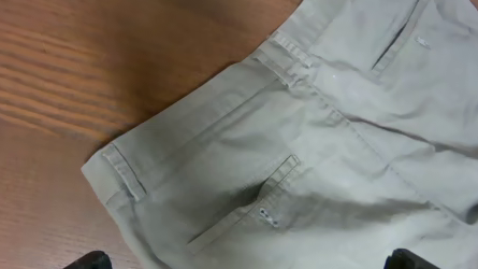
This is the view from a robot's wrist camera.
**From the wrist camera, does the shorts at <389, 135> show up left or right of the gripper?**
Right.

**Report the depth value at the shorts at <389, 135>. I need it in inches.**
15.3 inches.

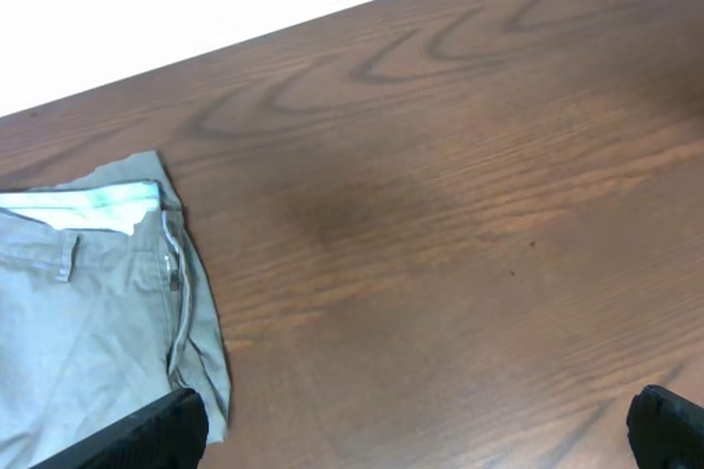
**From the wrist camera, does the pale khaki shorts at <96, 331> show up left or right of the gripper?**
Left.

**Report the depth value at the pale khaki shorts at <96, 331>. I need it in inches.**
14.9 inches.

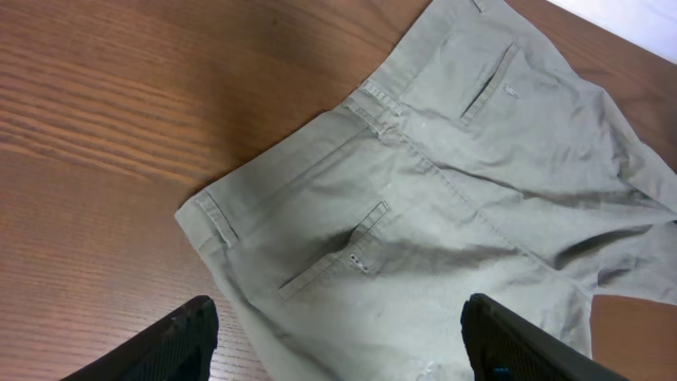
**From the wrist camera, does the shorts at <476, 181> show up left or right of the gripper?**
Right.

**Report the depth value at the shorts at <476, 181>. I need it in inches.**
15.4 inches.

